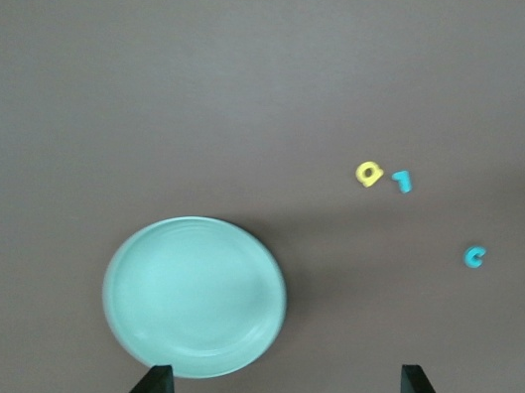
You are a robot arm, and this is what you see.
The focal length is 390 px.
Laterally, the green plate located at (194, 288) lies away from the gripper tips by 5 in left.
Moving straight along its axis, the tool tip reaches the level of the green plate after 11 in.
